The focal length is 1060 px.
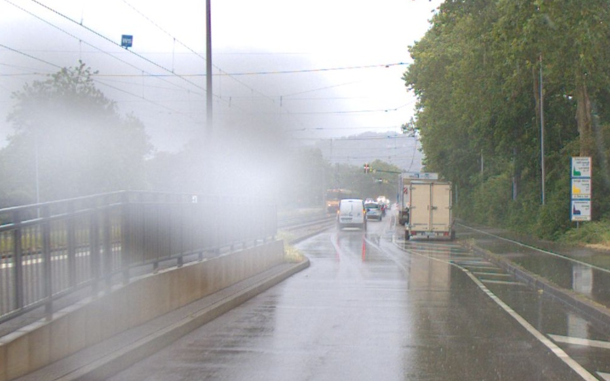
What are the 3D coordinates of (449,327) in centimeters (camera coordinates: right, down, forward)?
(648, 590, 4725)

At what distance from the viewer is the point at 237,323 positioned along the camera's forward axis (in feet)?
45.1

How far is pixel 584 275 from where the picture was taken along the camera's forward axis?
38364mm

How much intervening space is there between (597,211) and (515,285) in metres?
4.34

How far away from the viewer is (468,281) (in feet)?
128

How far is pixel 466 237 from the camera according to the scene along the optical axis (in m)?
46.4

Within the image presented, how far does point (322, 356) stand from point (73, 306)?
8.01 ft

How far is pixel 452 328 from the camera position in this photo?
155 feet

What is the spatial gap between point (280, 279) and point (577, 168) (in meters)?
20.6

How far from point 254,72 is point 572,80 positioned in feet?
45.0

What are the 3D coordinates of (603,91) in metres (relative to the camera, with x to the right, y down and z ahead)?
(12.54, -4.00, 43.70)

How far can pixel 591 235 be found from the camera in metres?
36.2

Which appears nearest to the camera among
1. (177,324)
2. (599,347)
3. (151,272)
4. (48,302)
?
(48,302)

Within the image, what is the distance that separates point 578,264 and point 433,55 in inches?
1504

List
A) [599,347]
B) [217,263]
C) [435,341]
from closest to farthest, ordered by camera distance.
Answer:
[217,263] → [599,347] → [435,341]

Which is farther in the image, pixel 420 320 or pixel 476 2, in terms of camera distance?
pixel 476 2

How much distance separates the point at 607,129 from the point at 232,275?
79.5 ft

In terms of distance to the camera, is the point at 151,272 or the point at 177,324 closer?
the point at 177,324

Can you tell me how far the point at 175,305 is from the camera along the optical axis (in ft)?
45.8

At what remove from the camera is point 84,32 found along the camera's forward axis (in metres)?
29.5

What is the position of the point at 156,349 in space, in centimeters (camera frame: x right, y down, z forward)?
(-150, 154, 1095)

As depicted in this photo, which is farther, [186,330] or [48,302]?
[186,330]

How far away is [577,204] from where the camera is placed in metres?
38.4
